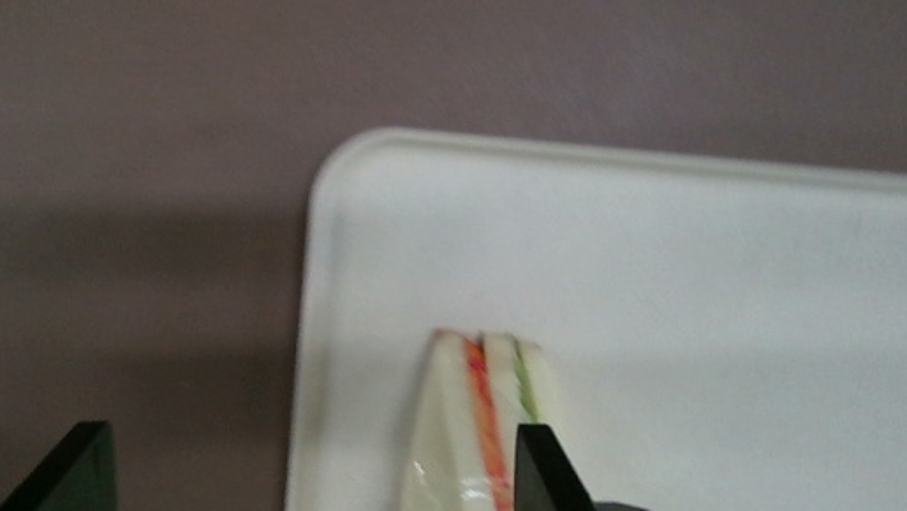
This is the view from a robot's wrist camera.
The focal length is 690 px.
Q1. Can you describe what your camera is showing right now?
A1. A wedge that looks like a layered sandwich with red and green fillings sits on a white tray on a brownish surface, with my dark gripper fingers at the bottom edge.

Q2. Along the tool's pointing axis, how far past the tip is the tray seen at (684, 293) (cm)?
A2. 12.5 centimetres

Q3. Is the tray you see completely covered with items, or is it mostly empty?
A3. It is mostly empty in the part I can see.

